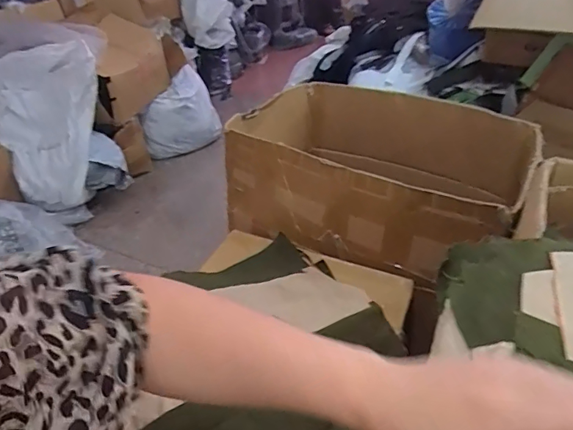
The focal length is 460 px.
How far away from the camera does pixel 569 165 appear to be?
74.9 centimetres

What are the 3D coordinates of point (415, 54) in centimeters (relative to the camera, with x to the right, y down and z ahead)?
(57.2, -71.1, 202.8)

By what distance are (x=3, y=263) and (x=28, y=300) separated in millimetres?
38

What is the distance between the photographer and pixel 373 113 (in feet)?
4.41

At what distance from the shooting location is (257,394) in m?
0.32

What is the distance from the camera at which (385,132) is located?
4.468 feet

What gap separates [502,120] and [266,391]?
1.07m

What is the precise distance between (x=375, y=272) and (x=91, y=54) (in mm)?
1670

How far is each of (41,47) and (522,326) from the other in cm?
210.3

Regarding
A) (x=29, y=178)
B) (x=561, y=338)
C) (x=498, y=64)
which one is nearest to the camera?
(x=561, y=338)

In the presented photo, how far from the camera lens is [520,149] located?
114.4 centimetres

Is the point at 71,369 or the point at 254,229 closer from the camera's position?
the point at 71,369

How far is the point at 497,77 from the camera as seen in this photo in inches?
65.20

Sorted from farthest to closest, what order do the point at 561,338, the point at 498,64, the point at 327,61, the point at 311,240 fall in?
the point at 327,61
the point at 498,64
the point at 311,240
the point at 561,338

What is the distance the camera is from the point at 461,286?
0.46 meters

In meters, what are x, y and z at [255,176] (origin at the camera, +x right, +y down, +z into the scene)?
(-0.072, -0.088, 1.053)

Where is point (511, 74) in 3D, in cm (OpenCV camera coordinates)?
(79.4, -49.4, 161.0)

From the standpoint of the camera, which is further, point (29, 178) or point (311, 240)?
point (29, 178)

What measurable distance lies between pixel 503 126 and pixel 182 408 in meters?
1.02

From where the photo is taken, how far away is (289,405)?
309 mm

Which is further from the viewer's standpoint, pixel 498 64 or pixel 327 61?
pixel 327 61

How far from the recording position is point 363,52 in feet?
7.21

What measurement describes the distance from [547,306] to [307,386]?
0.26 meters
